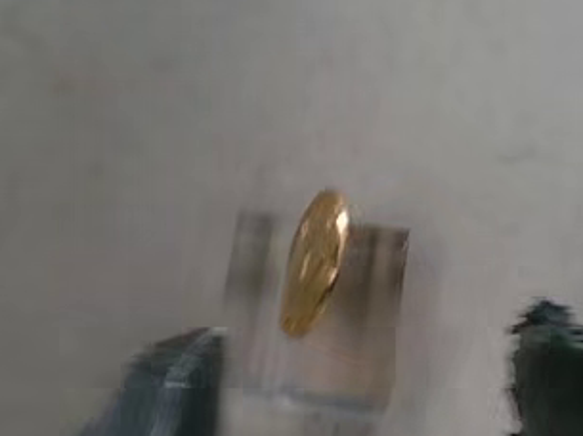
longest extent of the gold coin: 25 mm
